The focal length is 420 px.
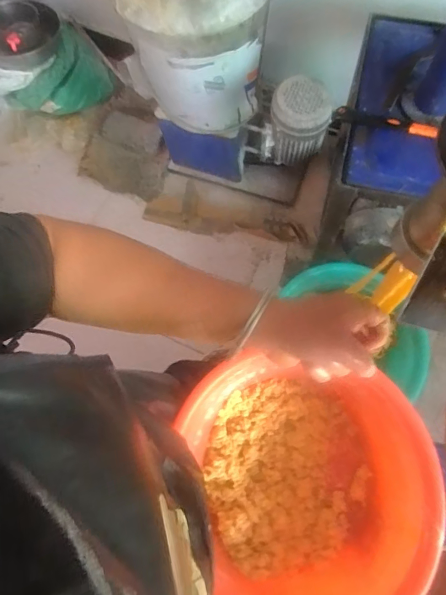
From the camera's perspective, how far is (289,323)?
36.3 cm

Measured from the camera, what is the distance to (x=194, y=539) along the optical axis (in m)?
0.410

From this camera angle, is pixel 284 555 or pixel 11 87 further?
pixel 11 87

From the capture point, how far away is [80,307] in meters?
0.354

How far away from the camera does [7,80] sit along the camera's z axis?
1.502m

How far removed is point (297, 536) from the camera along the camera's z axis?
2.692 ft

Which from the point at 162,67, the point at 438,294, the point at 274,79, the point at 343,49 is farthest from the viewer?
the point at 274,79

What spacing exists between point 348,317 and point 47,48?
62.07 inches

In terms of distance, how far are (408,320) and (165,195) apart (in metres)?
1.324

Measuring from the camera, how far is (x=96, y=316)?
361mm

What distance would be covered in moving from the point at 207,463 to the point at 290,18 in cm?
114.6

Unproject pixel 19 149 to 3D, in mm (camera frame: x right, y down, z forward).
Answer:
(-882, -650, 1822)

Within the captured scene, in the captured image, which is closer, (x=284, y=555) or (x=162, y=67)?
(x=284, y=555)

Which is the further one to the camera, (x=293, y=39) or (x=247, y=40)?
(x=293, y=39)

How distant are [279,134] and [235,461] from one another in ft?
3.008

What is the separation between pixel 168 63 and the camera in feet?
2.972

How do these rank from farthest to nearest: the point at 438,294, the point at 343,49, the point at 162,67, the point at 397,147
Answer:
the point at 343,49 → the point at 162,67 → the point at 397,147 → the point at 438,294

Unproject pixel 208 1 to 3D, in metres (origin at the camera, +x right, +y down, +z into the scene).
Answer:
(-0.031, -0.601, 0.784)

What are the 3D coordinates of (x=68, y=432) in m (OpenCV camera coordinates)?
(-0.083, 0.071, 0.248)

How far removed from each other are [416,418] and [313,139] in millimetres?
826

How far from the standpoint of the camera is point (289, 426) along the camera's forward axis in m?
0.854

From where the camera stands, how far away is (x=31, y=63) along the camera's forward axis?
1.454 metres

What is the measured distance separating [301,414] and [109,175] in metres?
1.162
